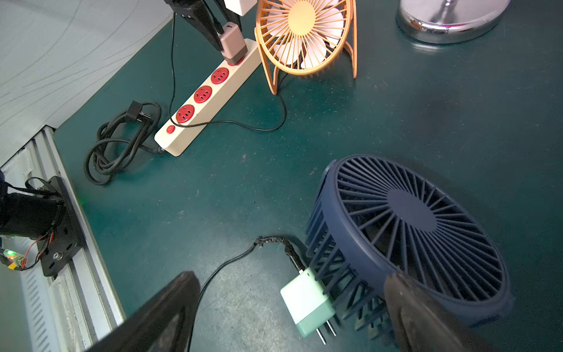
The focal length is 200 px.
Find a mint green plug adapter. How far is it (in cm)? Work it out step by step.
Pixel: (309, 304)
Edge pixels: (292, 317), (331, 298)
Size in pixels = √((331 − 292)² + (317 − 298)²) = 43 px
Actual size ≈ 4.3 cm
Depth = focal length × actual size / size in pixels = 200 × 4.3 / 43 = 20.0 cm
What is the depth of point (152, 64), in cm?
50.7
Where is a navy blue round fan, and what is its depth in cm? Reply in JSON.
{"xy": [388, 224], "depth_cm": 14.4}
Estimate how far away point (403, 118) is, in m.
0.281
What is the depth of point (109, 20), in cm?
50.2
